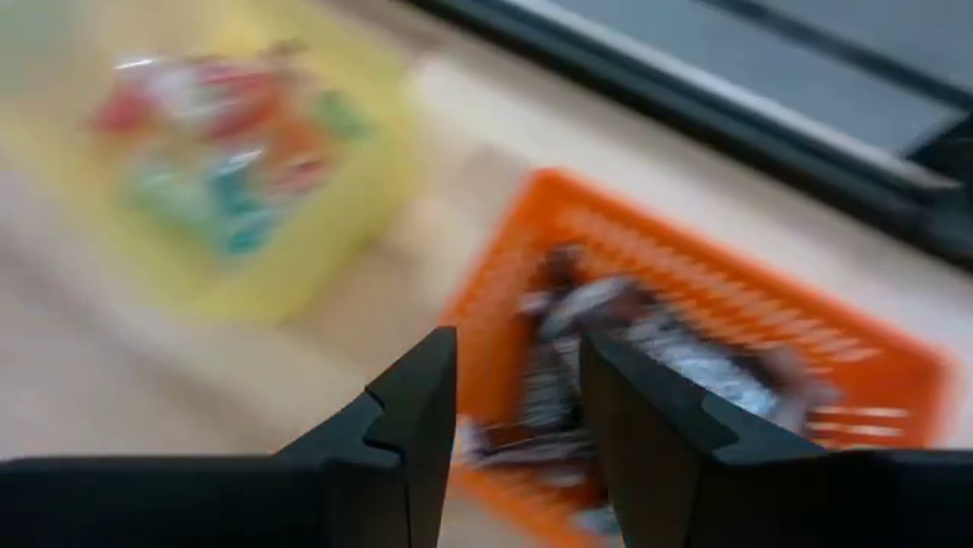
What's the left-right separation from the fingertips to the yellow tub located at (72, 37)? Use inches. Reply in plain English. Looks like 10.1 inches to the left.
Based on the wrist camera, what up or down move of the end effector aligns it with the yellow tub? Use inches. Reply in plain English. Jog 3.4 inches up.
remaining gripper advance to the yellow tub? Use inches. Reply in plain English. The yellow tub: 9.0 inches.
